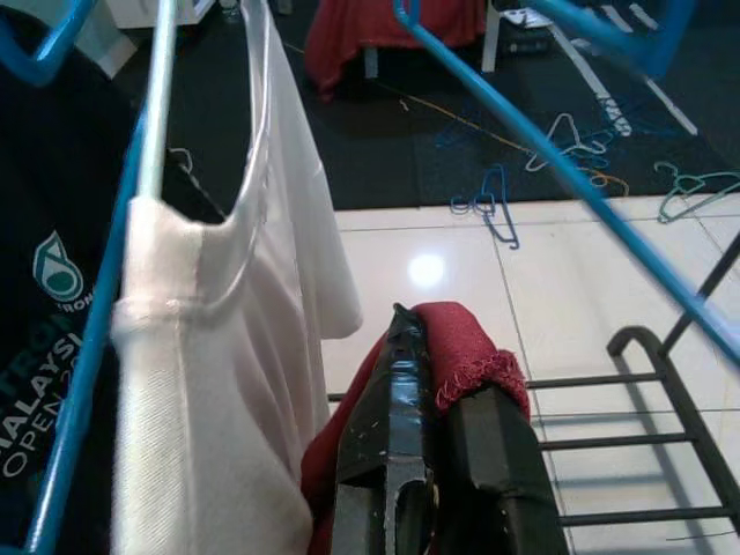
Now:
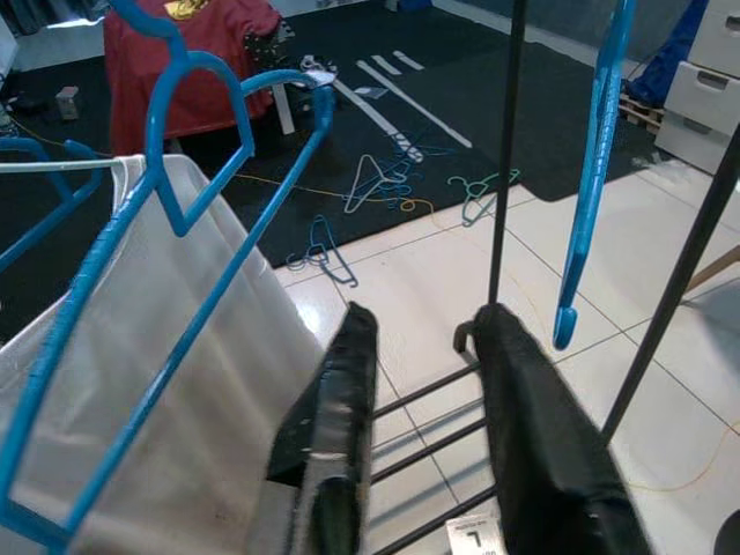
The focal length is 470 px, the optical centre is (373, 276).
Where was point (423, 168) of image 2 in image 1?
[629, 144]
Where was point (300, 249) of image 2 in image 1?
[468, 193]
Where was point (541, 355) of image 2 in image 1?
on the gripper
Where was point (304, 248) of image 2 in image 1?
[473, 193]
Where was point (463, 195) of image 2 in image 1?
[668, 187]
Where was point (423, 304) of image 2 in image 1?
[586, 292]
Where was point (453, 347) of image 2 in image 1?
[607, 348]
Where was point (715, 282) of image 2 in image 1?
out of view
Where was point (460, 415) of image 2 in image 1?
[594, 422]
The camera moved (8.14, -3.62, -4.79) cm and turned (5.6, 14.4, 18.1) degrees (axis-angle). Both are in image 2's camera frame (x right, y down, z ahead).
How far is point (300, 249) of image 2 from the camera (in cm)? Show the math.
Same point in image 1: (468, 193)
Lens distortion: small
Without the rotation = (468, 193) rotated by (-5.6, -14.4, -18.1) degrees = (327, 234)
Disparity in x = 327 − 300 = 27 px
Pixels from centre = 327 − 373 = -46 px
Depth = (focal length × move right − pixels from centre × move ahead) / disparity = (470 × 8.14 − (-46) × (-4.79)) / 27 = (3825.8 − 220.34) / 27 = 3605.46 / 27 = 133.5 cm
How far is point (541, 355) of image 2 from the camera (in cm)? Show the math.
Same point in image 1: it moves with the camera, so can't triangulate
Depth ≈ 8.4 cm
